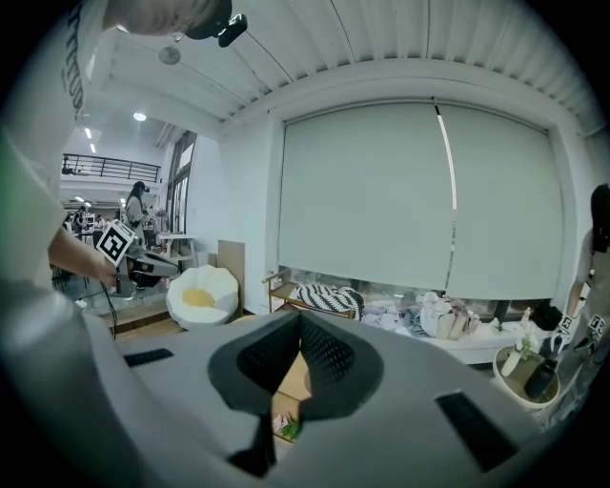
**Question:** The spot at 193,165 and the spot at 351,152: which of them is farther from the lens?
**Answer:** the spot at 193,165

**Question:** From this vantage point, how far off is the spot at 208,232?
**Answer:** 2.12 m

**Question:** What's the camera's distance to the spot at 370,241?
**Answer:** 1.20 m

**Question:** Can you tell how far the spot at 253,276 is from the camera?
**Answer:** 1.64 m

